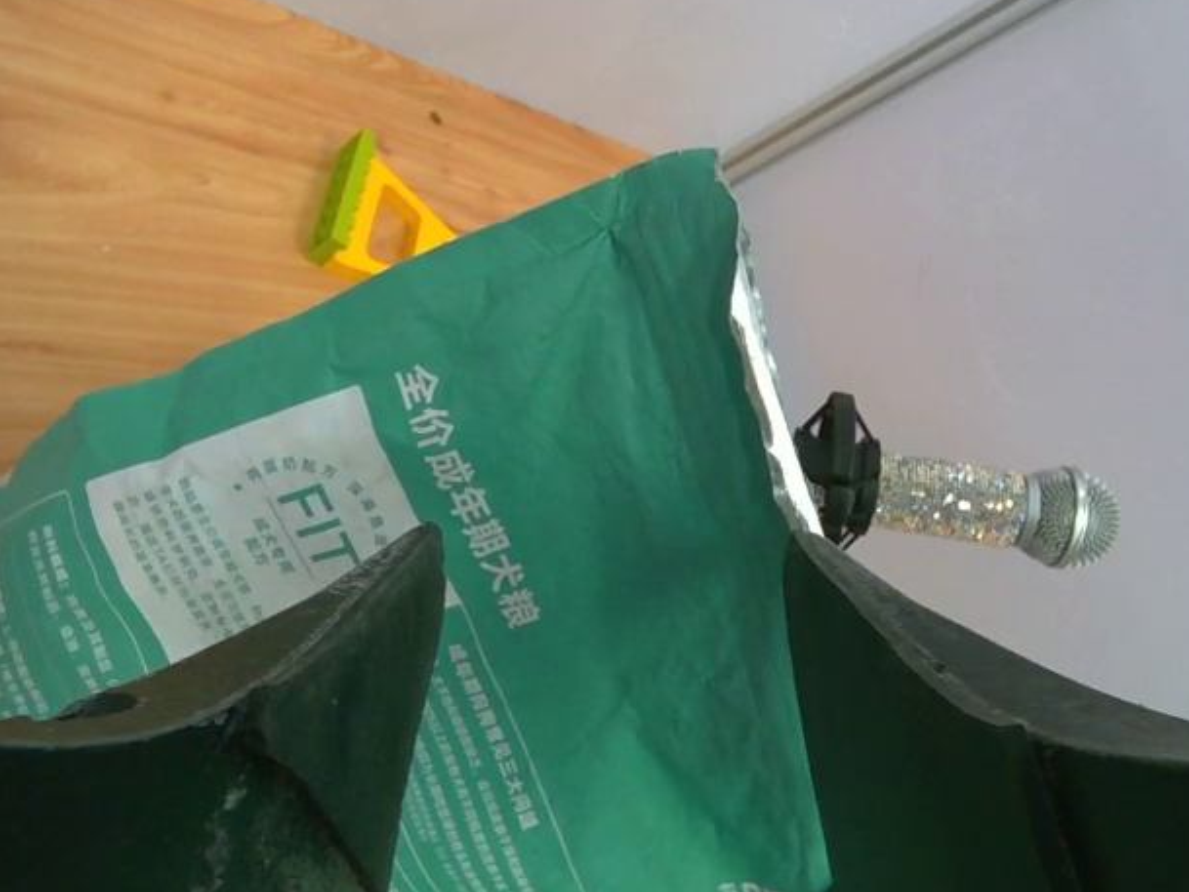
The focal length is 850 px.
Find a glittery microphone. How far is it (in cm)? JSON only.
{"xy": [1045, 514], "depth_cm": 41.2}
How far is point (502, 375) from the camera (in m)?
0.154
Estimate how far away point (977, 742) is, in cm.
7.0
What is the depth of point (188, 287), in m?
0.467
